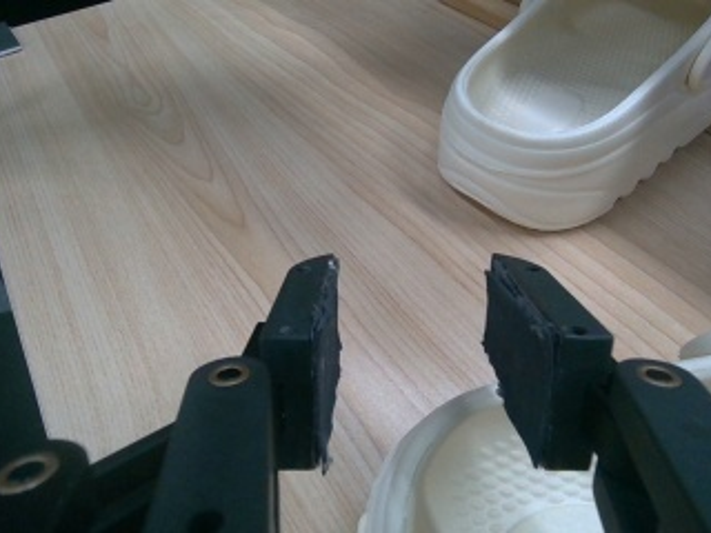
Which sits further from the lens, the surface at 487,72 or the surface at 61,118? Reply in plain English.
Comparing how far the surface at 61,118 and the surface at 487,72 are from the camera, the farther is the surface at 61,118.
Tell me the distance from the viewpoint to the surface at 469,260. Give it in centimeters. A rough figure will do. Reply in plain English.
Measured from the camera, the surface at 469,260 is 21 centimetres away.
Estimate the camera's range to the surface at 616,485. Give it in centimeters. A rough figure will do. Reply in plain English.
The surface at 616,485 is at a depth of 7 centimetres.
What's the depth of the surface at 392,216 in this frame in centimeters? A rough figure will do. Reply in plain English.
The picture puts the surface at 392,216 at a depth of 23 centimetres.
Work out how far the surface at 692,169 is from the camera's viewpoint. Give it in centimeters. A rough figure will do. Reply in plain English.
In this image, the depth of the surface at 692,169 is roughly 23 centimetres.
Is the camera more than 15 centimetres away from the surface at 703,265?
yes
